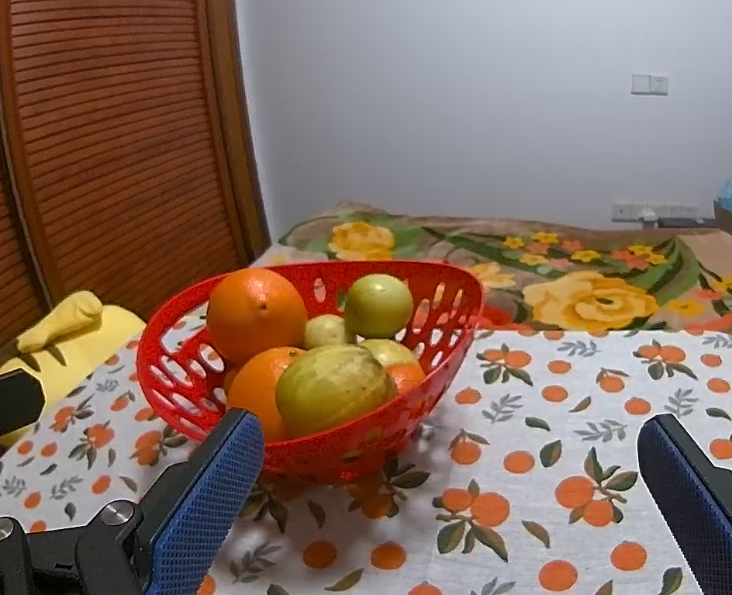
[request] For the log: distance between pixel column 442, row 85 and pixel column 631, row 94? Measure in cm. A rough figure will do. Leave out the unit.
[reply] 86
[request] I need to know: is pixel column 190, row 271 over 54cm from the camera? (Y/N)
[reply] Y
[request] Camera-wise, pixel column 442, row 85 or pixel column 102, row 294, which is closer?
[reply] pixel column 102, row 294
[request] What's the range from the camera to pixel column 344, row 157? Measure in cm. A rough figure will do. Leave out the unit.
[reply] 233
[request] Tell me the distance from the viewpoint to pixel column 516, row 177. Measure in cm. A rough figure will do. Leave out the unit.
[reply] 208
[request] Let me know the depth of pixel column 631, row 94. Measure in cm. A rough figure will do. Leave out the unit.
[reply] 171
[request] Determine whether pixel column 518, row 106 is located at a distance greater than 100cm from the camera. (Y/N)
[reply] Y
